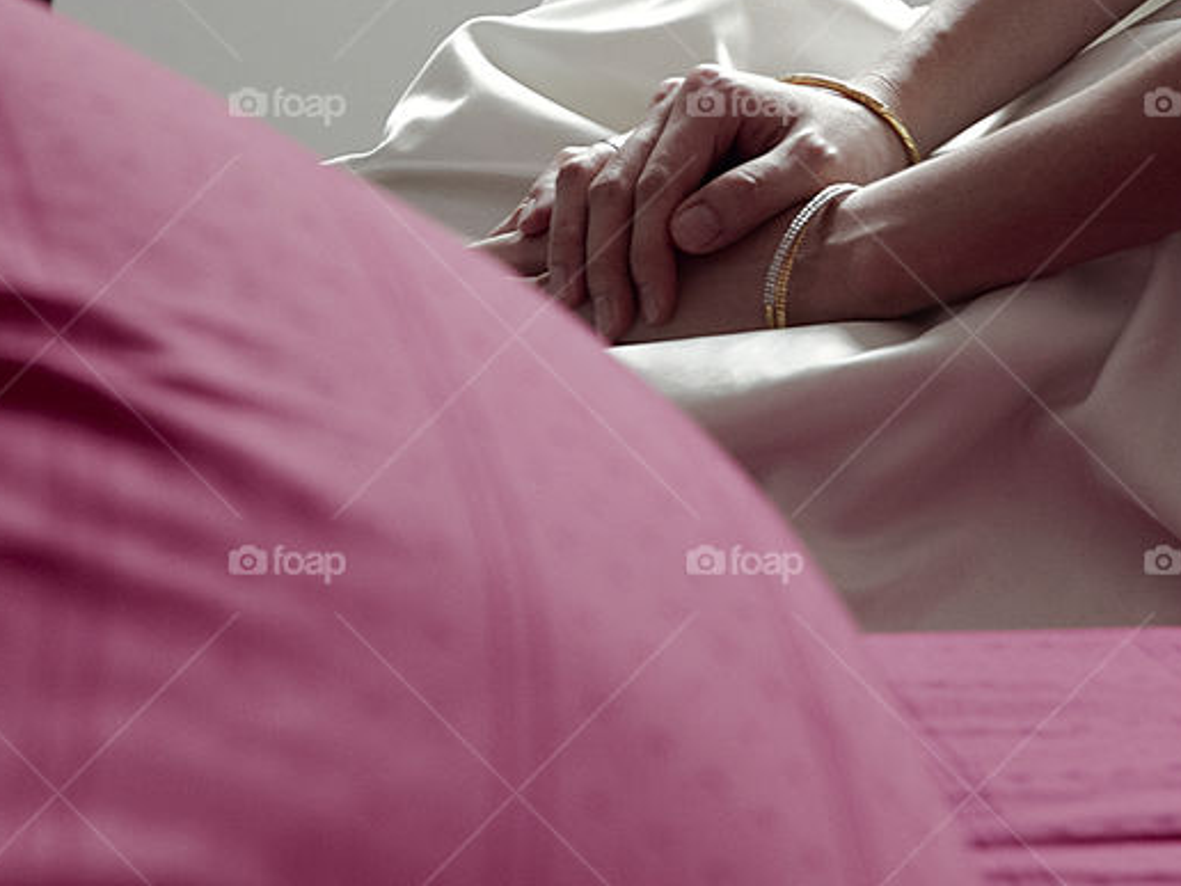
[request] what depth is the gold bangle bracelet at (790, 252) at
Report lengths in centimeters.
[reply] 119.8
